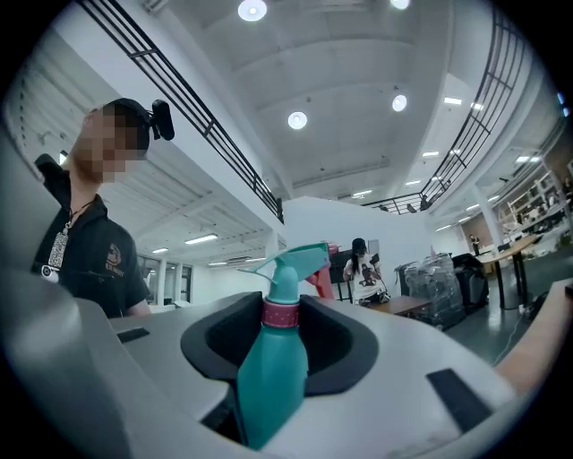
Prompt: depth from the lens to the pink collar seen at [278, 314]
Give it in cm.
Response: 8.6 cm

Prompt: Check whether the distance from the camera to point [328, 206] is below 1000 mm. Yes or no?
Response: no

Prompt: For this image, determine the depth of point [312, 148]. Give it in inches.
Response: 182.1 in

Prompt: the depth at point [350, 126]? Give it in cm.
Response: 371.7 cm

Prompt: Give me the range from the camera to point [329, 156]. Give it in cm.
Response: 491.7 cm

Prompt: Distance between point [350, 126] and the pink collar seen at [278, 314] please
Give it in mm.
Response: 5548 mm

